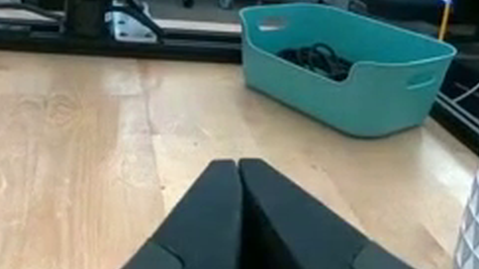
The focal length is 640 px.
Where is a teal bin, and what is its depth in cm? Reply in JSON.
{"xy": [373, 103], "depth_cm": 56.7}
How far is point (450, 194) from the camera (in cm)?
49.5
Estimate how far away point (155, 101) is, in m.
0.621
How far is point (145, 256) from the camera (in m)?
0.071
